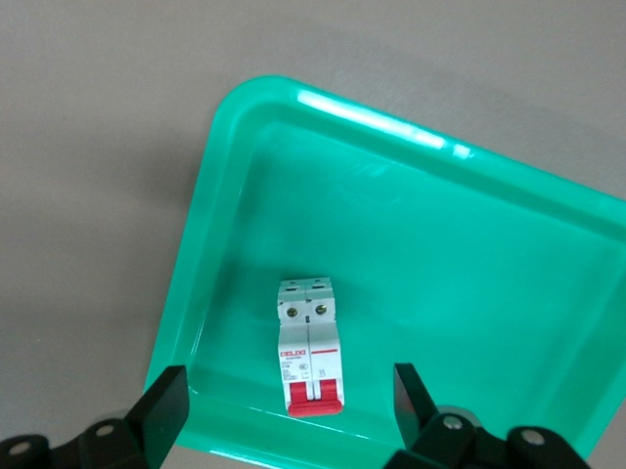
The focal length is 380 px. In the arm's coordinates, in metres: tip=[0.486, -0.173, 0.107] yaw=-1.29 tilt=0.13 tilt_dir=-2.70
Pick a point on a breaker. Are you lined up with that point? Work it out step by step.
Breaker: at (309, 349)
Going straight down, the gripper lands at: (293, 304)
Offset right in the image ≈ 0.009 m
Offset up in the image ≈ -0.017 m
Image right, in the arm's axes = (cos(yaw), sin(yaw)) = (cos(-1.29), sin(-1.29)) = (0.277, -0.961)
Image up, in the arm's axes = (-sin(yaw), cos(yaw)) = (0.961, 0.277)
Move = offset right * image right + offset up * image up = 0.009 * (0.277, -0.961) + (-0.017) * (0.961, 0.277) = (-0.014, -0.013) m
Target = tip + move = (0.486, -0.173) + (-0.014, -0.013) = (0.472, -0.186) m
Length of the move = sqrt((-0.014)^2 + (-0.013)^2) = 0.019 m
Lined up (within 0.02 m)? 0.019 < 0.02, so yes
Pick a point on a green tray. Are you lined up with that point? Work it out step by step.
Green tray: at (474, 264)
Going straight down, the gripper lands at: (293, 304)
Offset right in the image ≈ 0.129 m
Offset up in the image ≈ 0.011 m
Image right, in the arm's axes = (cos(yaw), sin(yaw)) = (cos(-1.29), sin(-1.29)) = (0.277, -0.961)
Image up, in the arm's axes = (-sin(yaw), cos(yaw)) = (0.961, 0.277)
Move = offset right * image right + offset up * image up = 0.129 * (0.277, -0.961) + 0.011 * (0.961, 0.277) = (0.046, -0.121) m
Target = tip + move = (0.486, -0.173) + (0.046, -0.121) = (0.532, -0.294) m
Length of the move = sqrt(0.046^2 + (-0.121)^2) = 0.129 m
Lined up (within 0.02 m)? 0.129 >= 0.02, so no
